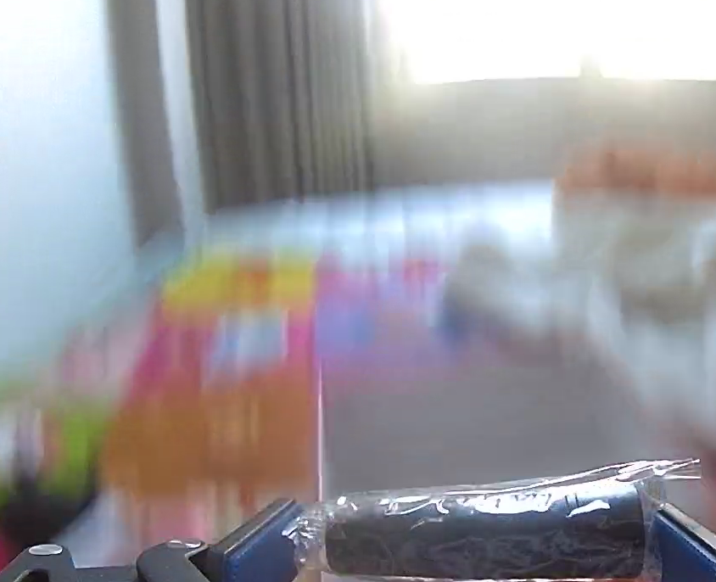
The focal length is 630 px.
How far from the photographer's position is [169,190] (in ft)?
4.38

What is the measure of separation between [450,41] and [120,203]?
130.0 cm

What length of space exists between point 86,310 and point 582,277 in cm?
80.2

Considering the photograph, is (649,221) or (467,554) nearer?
(467,554)

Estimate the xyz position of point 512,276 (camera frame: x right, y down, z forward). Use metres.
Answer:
(0.174, -0.018, 0.701)

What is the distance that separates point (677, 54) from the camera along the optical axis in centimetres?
198.2

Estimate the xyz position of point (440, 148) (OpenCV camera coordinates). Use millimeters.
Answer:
(262, -472, 2046)

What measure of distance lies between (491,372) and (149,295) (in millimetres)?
532

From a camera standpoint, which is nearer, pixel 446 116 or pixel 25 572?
pixel 25 572

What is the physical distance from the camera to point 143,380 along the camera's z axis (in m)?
0.64

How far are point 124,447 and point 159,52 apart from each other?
1.00 m

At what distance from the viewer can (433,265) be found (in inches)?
34.58

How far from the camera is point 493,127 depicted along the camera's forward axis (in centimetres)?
203.4

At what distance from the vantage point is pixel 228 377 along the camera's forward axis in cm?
62.4

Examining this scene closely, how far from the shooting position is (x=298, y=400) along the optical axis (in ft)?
1.79

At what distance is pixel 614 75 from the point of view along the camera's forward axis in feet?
6.53

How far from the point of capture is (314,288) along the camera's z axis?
838 mm

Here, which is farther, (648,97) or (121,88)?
(648,97)

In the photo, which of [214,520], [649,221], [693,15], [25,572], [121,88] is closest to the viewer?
[25,572]

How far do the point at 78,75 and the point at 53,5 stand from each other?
149mm

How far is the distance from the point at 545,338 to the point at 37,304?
714 mm

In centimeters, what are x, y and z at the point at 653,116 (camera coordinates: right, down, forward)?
(101.8, -64.4, 200.9)

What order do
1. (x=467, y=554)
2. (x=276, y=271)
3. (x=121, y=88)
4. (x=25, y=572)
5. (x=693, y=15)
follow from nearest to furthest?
1. (x=25, y=572)
2. (x=467, y=554)
3. (x=276, y=271)
4. (x=121, y=88)
5. (x=693, y=15)
